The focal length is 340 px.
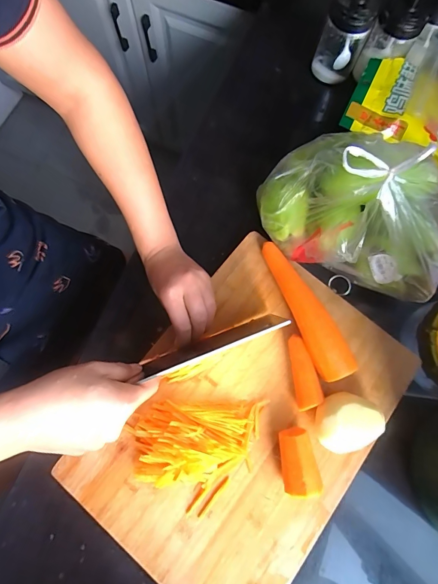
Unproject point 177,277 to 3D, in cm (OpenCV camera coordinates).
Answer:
(-4.6, -1.7, 38.3)

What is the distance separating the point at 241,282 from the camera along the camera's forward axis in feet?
1.449

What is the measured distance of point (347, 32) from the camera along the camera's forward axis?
434mm

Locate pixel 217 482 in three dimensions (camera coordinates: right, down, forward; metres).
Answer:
(-0.001, 0.209, 0.395)

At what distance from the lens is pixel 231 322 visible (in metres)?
0.427

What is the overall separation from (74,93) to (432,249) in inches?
17.13

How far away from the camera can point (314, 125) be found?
62.0cm

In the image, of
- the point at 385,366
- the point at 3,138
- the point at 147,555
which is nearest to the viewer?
the point at 147,555

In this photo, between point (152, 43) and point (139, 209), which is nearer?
point (139, 209)

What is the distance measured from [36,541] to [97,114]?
46.7 cm

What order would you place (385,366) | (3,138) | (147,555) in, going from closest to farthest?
(147,555), (385,366), (3,138)

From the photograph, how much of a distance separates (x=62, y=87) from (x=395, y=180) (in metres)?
0.338

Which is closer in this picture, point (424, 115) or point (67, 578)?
point (67, 578)

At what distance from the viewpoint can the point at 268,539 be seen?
38.9 centimetres

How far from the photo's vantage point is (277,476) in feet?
1.310

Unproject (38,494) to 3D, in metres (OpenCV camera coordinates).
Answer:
(-0.204, 0.227, 0.404)

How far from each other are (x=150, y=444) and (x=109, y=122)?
346 millimetres

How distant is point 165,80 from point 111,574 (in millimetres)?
960

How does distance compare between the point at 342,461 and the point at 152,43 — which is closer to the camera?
the point at 342,461

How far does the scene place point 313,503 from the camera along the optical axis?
399 mm

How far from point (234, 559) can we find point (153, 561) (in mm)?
85

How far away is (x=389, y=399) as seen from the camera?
0.420m

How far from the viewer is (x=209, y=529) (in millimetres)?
390
